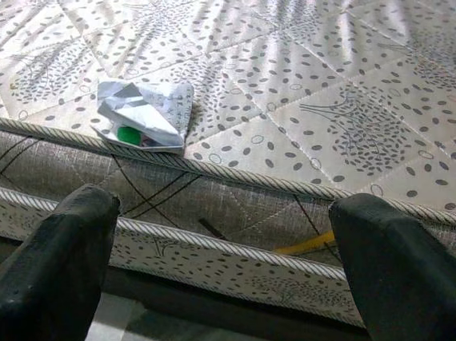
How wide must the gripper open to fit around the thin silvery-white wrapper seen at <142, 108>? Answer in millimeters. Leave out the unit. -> 72
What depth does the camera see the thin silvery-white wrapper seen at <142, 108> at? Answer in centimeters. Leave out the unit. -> 23.9
